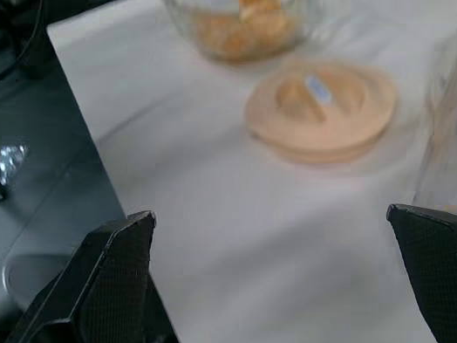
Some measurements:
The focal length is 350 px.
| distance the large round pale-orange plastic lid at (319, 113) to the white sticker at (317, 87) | 3.2 cm. |
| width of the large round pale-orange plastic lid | 13.1 cm. |
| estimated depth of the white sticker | 32.1 cm. |
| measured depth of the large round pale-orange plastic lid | 30.5 cm. |
